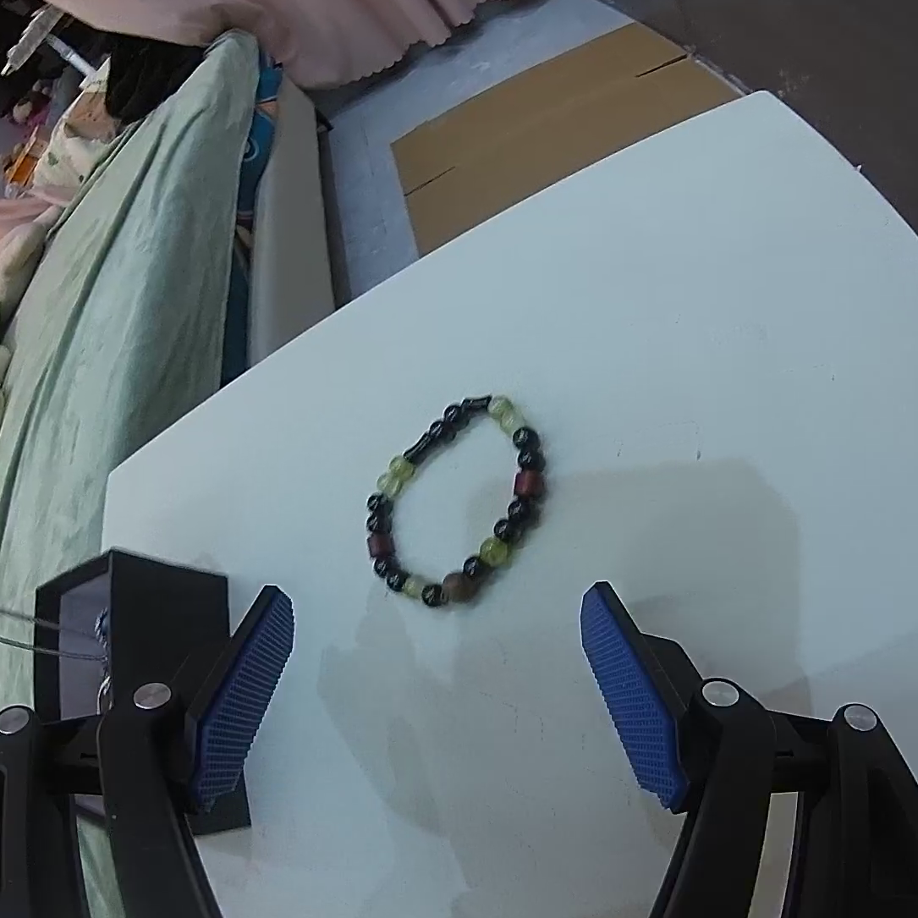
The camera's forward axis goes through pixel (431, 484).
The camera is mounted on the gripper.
Provide the 3D position vector of the jewelry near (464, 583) in the camera's frame, axes x right, y down, z forward, in millimeters.

(9, 37, 152)

